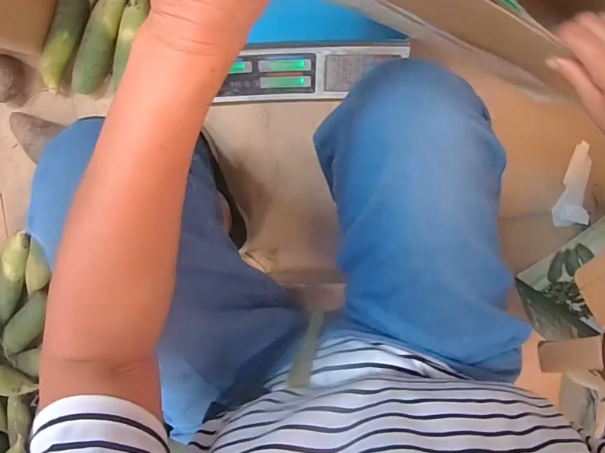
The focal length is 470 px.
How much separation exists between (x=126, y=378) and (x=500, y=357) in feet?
1.128

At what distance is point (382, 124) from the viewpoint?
31.6 centimetres

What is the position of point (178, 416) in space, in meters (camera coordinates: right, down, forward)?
(-0.115, 0.180, 0.402)

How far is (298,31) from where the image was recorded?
59.6cm

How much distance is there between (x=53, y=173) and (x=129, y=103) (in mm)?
103

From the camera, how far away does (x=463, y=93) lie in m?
0.316

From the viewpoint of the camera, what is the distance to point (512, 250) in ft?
2.641

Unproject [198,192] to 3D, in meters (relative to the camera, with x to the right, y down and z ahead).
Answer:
(-0.080, -0.025, 0.357)

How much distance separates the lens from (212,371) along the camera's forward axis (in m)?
0.374

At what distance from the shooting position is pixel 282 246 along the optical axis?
30.28 inches

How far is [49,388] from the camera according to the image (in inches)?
10.04

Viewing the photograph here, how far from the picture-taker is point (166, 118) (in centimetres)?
20.6

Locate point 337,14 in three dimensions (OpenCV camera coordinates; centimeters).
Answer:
(4.4, -27.5, 56.2)

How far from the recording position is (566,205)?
0.766m

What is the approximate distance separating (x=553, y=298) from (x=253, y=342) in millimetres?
484
